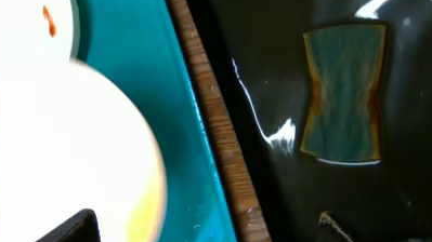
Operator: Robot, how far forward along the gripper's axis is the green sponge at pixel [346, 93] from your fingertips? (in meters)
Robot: In the pointing direction, the distance still to close between the jaws and the green sponge at pixel [346, 93] is 0.148 m.
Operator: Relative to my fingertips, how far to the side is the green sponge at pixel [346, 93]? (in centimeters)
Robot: Measured left/right from the fingertips, the green sponge at pixel [346, 93] sits 9.4 cm right.
